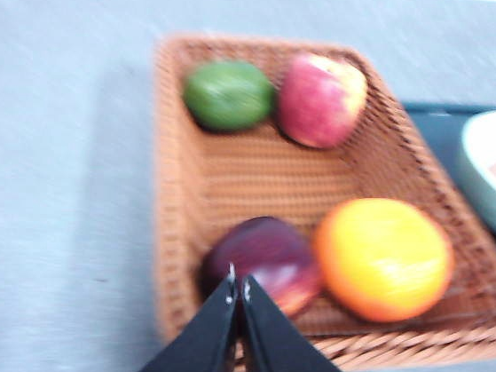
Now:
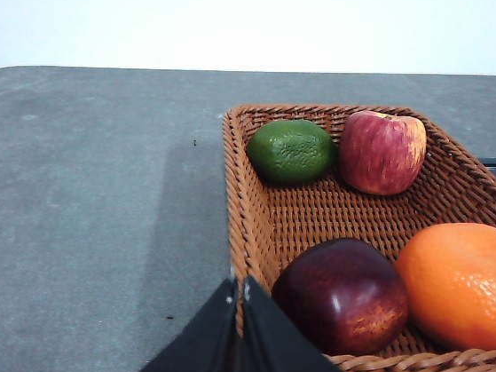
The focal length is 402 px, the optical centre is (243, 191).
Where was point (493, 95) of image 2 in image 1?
[447, 21]
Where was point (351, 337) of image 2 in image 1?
hidden
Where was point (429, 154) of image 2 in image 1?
[368, 106]
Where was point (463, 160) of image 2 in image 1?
[397, 120]
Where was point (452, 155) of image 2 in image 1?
[387, 113]
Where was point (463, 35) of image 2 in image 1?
out of view
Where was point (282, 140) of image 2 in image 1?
[220, 89]
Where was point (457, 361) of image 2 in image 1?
[349, 350]
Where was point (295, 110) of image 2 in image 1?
[237, 46]
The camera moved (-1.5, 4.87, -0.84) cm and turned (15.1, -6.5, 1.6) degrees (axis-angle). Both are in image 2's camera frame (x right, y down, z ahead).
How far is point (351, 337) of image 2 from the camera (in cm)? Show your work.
Match in image 1: hidden, so can't triangulate
Estimated depth ≈ 18.8 cm
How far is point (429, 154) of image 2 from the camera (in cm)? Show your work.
Match in image 1: (368, 106)
Lens distortion: small
Without the rotation = (368, 106) rotated by (-15.1, 6.5, -1.6) degrees = (416, 208)
Disparity in y = 208 − 154 = 54 px
Pixels from centre = 208 − 191 = 17 px
Depth = (focal length × move down − pixels from centre × move ahead) ÷ disparity = (402 × 4.87 − 17 × (-0.84)) ÷ 54 = (1957.74 − (-14.28)) ÷ 54 = 1972.02 ÷ 54 = 36.5 cm
